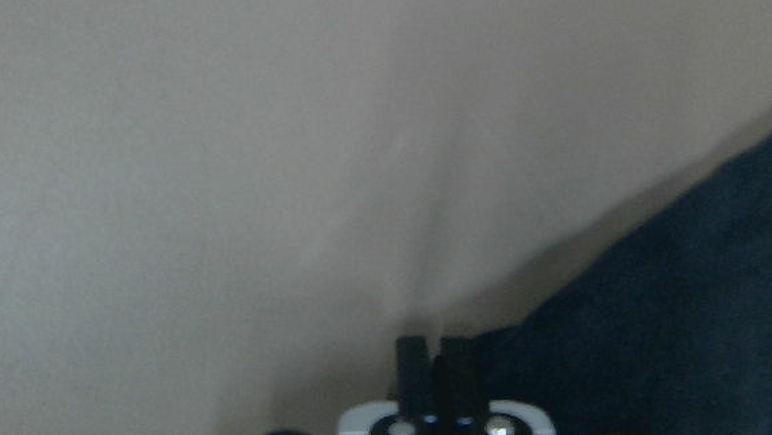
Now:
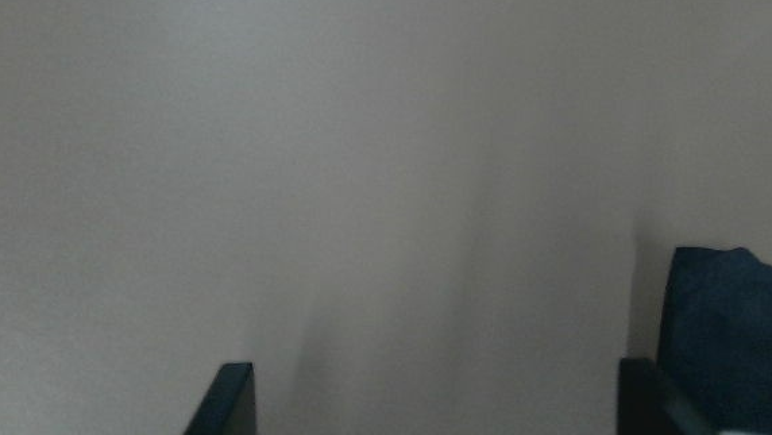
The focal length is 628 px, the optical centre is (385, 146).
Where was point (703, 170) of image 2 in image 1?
out of view
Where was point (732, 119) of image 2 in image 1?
out of view
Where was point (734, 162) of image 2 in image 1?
out of view
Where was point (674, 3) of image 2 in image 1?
out of view
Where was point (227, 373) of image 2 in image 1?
on the gripper
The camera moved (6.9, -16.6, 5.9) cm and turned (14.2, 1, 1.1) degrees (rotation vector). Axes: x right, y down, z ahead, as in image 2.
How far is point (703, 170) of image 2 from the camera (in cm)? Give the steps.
Match in image 1: out of view, so can't triangulate
Depth by eye ≈ 28.4 cm
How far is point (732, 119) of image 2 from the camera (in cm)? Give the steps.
Match in image 1: out of view, so can't triangulate
Depth by eye ≈ 30.1 cm
